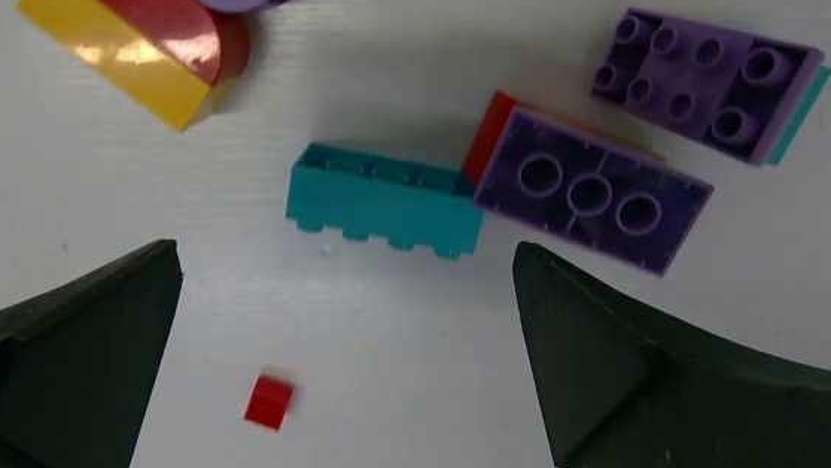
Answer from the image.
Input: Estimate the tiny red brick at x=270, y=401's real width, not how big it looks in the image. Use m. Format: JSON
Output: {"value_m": 0.015}
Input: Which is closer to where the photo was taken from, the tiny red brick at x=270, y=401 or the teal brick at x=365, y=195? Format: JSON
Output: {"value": "teal brick"}
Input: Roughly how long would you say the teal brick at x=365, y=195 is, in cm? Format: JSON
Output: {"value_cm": 6.2}
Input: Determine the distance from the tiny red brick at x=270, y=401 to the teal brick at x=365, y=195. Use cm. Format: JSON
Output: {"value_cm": 10.9}
